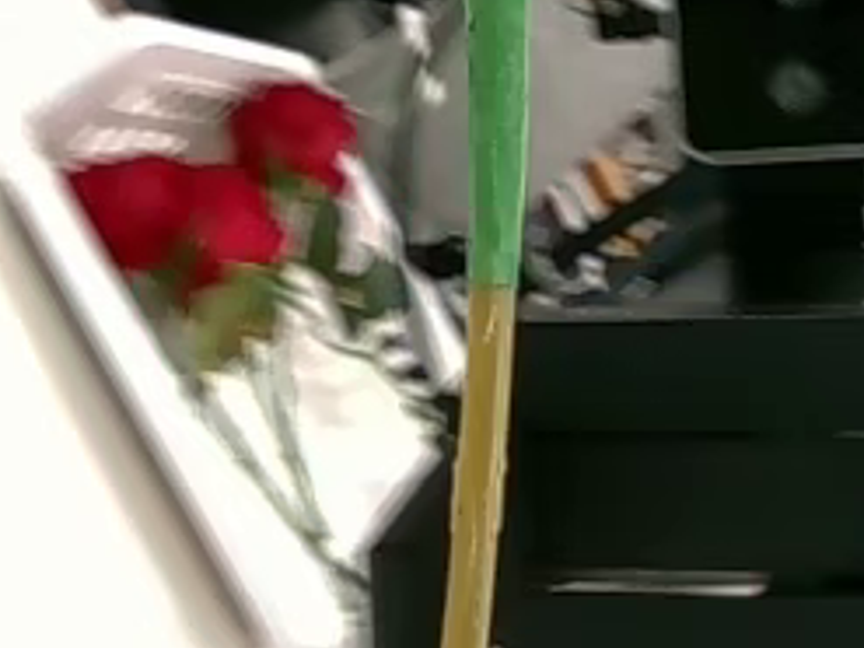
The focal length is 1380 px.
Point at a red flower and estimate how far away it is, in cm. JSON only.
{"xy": [281, 131], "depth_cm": 88.9}
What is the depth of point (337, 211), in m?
0.854
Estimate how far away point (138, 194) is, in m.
0.758
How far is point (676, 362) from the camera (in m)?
0.223
